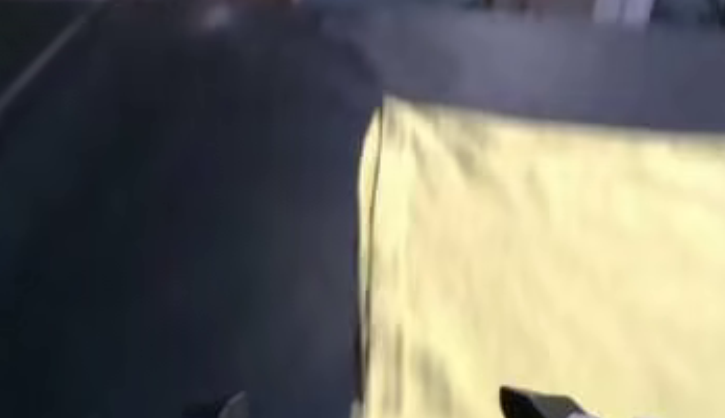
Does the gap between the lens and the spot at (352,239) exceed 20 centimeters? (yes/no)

yes

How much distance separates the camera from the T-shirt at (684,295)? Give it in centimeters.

32.7

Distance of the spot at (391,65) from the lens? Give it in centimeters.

50.3

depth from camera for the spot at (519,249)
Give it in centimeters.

35.4

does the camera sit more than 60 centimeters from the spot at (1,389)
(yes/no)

no

